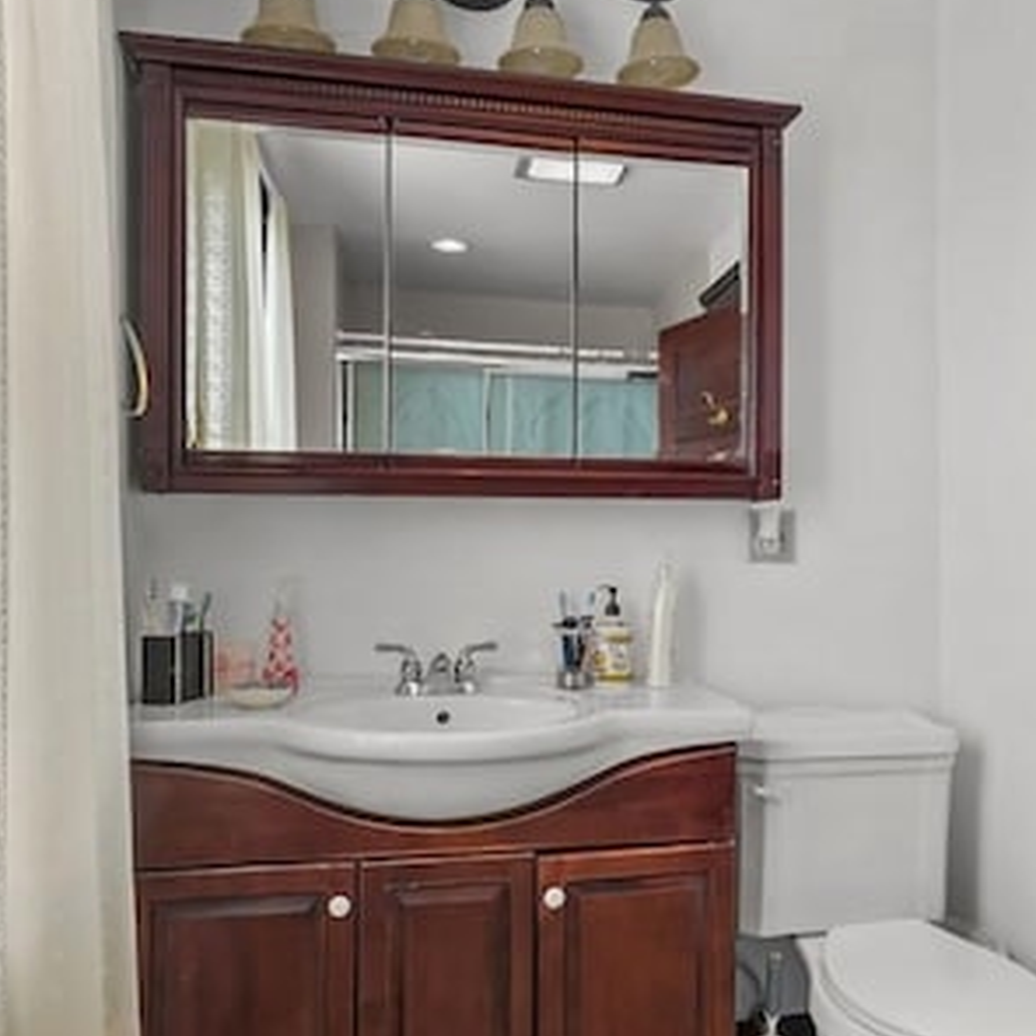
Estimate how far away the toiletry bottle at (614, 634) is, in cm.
210.7
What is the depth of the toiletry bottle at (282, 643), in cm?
196.9
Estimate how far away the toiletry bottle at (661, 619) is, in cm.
210.2
